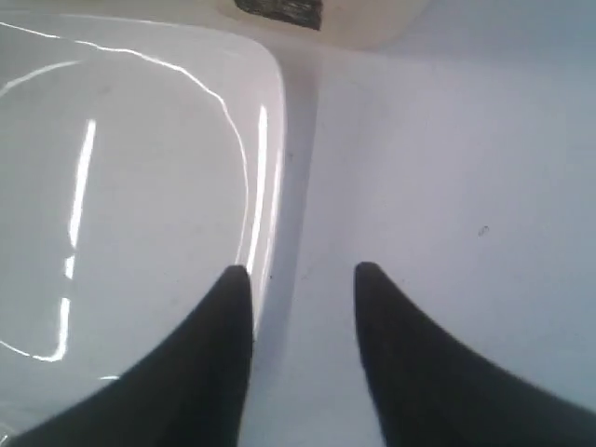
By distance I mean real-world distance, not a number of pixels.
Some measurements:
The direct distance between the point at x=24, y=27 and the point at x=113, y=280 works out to 18.5 cm.
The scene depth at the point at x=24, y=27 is 31.3 cm.
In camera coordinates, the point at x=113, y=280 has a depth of 27.6 cm.
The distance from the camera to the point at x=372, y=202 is 27.4 cm.
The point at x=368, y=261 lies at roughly 26.8 cm from the camera.
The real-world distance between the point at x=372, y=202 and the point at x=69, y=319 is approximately 19.3 cm.
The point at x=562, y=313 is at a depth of 25.4 cm.
